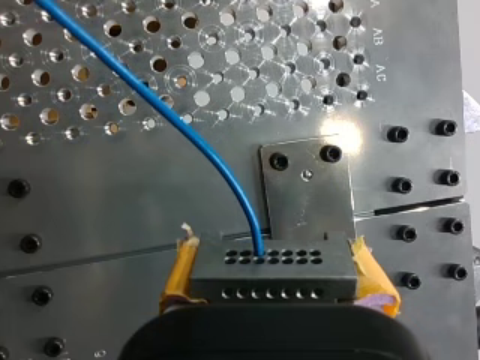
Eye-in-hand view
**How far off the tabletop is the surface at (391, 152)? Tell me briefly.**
It's 0.0 centimetres up.

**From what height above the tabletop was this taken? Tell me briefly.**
The camera is at 25.4 centimetres.

